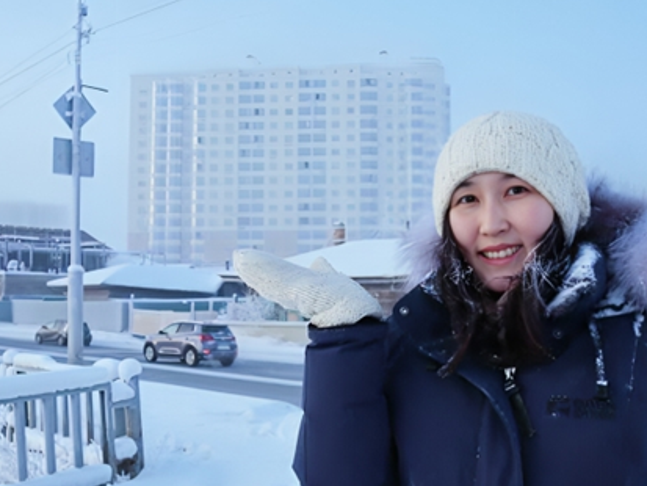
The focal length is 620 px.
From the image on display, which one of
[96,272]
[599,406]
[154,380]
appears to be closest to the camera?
[599,406]

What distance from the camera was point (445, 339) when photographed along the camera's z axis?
4.15ft

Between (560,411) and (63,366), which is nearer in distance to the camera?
(560,411)

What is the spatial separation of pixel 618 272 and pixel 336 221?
28.4m

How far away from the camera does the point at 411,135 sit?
11992 millimetres

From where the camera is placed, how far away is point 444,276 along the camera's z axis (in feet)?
4.47

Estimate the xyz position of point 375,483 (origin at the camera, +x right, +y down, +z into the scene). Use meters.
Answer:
(0.11, 0.49, 1.25)

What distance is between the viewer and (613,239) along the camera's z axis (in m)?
1.39

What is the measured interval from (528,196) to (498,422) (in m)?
0.47

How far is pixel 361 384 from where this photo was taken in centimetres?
123

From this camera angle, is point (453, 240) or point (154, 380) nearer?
point (453, 240)

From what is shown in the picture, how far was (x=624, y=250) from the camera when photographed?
133 cm

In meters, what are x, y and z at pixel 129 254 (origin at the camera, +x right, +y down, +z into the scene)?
(-12.22, 0.75, 38.66)

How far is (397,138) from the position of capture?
12.6 metres

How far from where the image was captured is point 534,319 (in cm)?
120

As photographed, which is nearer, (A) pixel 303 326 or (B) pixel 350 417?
(B) pixel 350 417

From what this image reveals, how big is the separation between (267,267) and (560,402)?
2.13ft

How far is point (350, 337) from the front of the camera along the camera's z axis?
1229mm

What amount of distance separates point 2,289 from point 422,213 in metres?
29.5

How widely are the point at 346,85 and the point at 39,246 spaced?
10.1 metres

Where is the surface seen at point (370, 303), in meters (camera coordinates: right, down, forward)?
(0.10, 0.12, 1.25)

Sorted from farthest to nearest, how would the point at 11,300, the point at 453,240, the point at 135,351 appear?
the point at 11,300
the point at 135,351
the point at 453,240

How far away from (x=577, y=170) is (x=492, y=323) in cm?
41
